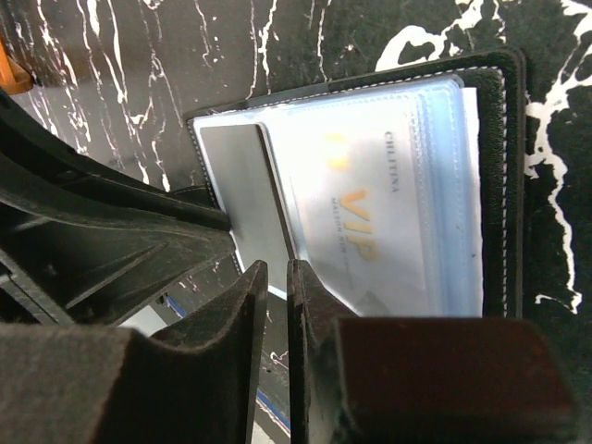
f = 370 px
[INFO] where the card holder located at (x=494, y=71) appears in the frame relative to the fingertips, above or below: Above.
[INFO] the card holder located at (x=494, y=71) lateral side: Right.
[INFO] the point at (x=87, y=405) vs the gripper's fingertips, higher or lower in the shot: Lower.
